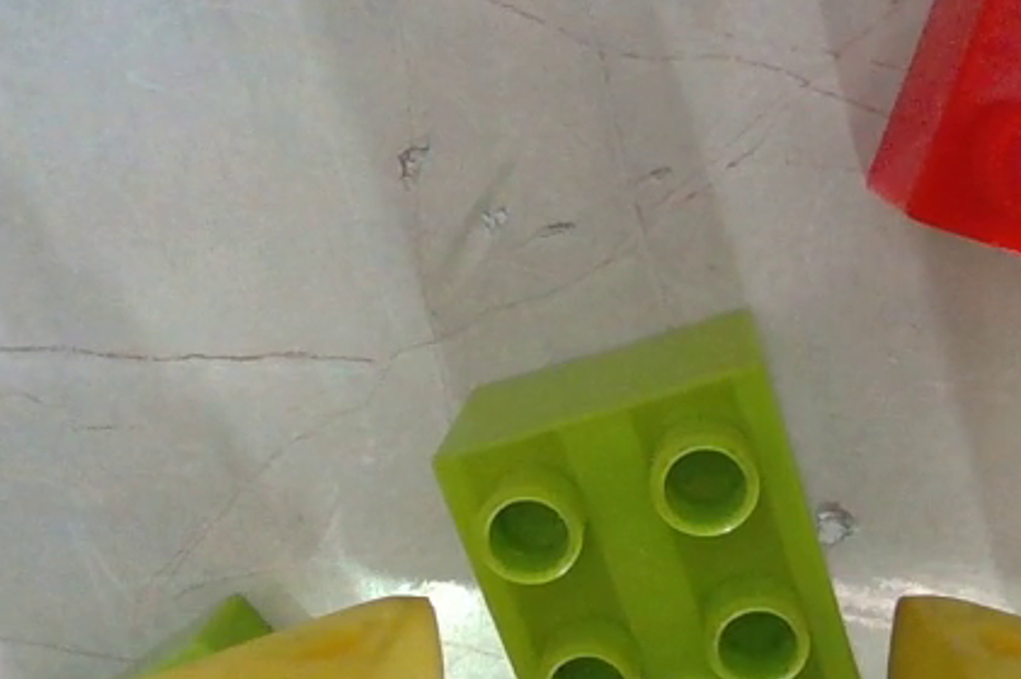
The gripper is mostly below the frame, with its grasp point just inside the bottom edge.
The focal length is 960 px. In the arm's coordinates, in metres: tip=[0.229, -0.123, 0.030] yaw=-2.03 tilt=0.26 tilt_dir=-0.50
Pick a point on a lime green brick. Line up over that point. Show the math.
Lime green brick: pixel (624, 493)
Going straight down, the gripper lands at: (663, 649)
Gap right in the image ≈ -0.004 m
Gap up in the image ≈ 0.018 m
Image right, in the arm's axes = (cos(yaw), sin(yaw)) = (cos(-2.03), sin(-2.03)) = (-0.443, -0.896)
Image up, in the arm's axes = (-sin(yaw), cos(yaw)) = (0.896, -0.443)
Move = gap right × image right + gap up × image up = -0.004 × (-0.443, -0.896) + 0.018 × (0.896, -0.443) = (0.018, -0.004) m
New position = tip + move = (0.229, -0.123) + (0.018, -0.004) = (0.247, -0.127) m
Distance to move = √(0.018² + (-0.004)²) = 0.018 m
Lined up before moving (within 0.02 m)? 0.018 < 0.02, so yes
